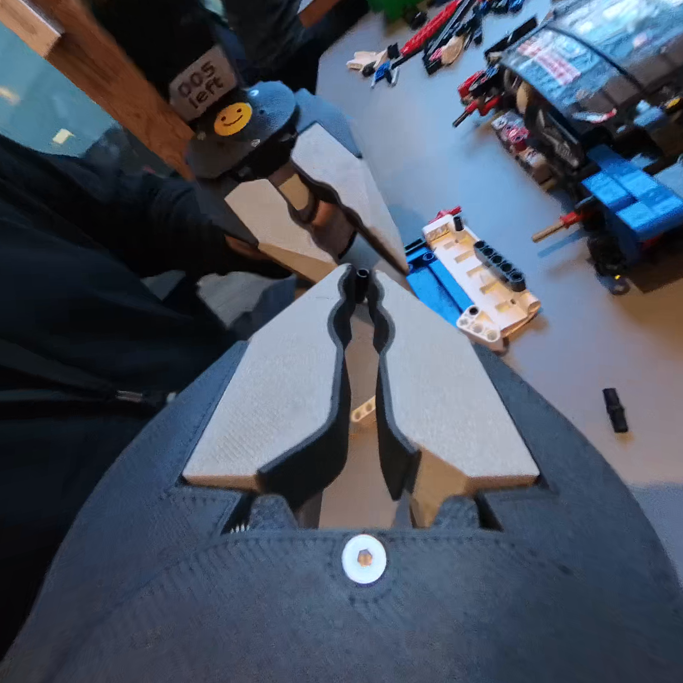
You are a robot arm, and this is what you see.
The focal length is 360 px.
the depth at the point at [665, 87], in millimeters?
121 millimeters
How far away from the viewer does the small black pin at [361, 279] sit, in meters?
0.131 meters
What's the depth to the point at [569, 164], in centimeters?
14.4 centimeters
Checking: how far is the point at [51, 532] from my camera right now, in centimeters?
22.7 centimeters
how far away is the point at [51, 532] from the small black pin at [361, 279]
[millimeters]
233 millimeters
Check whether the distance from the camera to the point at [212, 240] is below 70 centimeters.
yes
